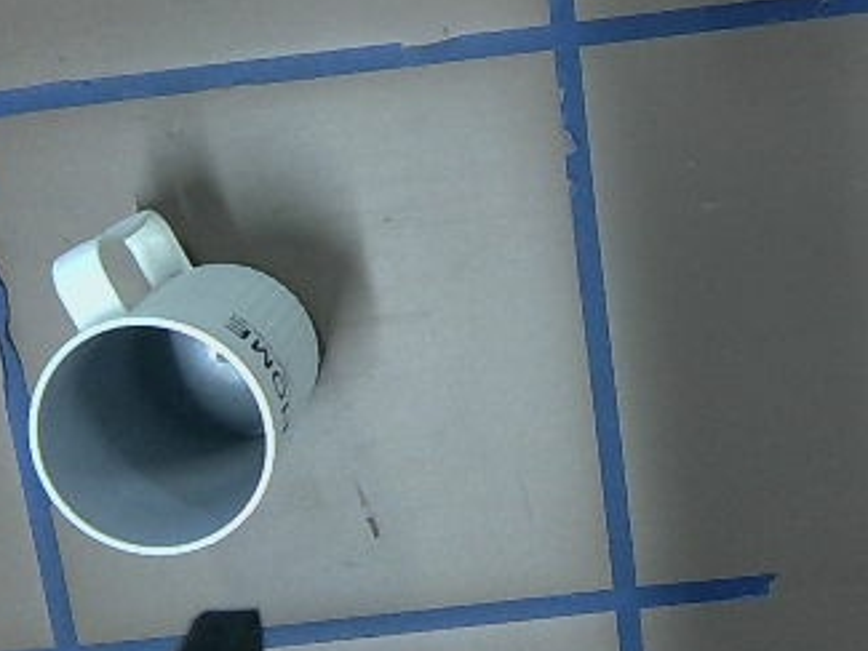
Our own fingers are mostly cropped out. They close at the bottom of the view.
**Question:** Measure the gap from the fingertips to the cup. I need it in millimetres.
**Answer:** 378 mm.

